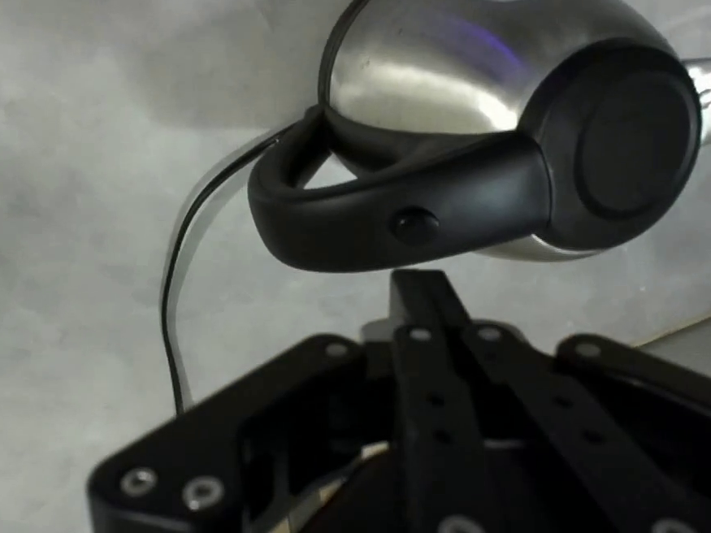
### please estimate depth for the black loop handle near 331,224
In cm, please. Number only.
22

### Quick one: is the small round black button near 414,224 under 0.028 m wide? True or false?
true

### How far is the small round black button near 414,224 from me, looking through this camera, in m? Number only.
0.22

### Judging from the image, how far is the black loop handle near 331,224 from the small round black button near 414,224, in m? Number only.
0.03

